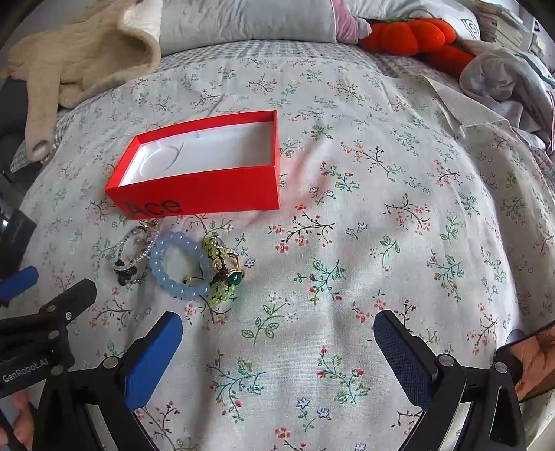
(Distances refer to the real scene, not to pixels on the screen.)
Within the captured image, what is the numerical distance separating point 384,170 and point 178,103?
1.340 ft

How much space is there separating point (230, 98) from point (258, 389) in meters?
0.436

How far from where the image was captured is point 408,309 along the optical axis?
164mm

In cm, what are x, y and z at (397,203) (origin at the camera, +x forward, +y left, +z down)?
(22.2, -12.8, -2.5)

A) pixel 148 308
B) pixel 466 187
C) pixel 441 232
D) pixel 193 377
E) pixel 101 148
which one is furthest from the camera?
pixel 101 148

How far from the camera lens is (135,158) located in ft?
0.752

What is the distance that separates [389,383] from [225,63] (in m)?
0.579

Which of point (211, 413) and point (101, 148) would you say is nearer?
point (211, 413)

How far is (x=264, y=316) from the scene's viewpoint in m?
0.169

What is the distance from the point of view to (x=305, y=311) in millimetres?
172

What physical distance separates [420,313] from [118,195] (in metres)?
0.310

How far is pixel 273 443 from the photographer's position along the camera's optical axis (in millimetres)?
110

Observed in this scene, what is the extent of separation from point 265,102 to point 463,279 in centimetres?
38.6

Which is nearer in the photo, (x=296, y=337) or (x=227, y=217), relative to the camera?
(x=296, y=337)

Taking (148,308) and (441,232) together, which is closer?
(148,308)

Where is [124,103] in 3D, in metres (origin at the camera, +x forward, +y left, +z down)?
(0.412, 0.371, -0.312)

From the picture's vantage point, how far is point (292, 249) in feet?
0.660

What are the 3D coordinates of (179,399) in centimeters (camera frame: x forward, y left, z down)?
(12.7, 7.7, 13.1)

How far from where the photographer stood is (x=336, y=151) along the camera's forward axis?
0.269 meters

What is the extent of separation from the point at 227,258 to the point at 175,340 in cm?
9.9

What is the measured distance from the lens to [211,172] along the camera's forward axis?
6.96 inches

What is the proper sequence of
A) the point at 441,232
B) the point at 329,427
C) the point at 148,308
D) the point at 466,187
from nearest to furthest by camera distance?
the point at 329,427 < the point at 148,308 < the point at 441,232 < the point at 466,187

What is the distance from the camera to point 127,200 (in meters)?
0.202
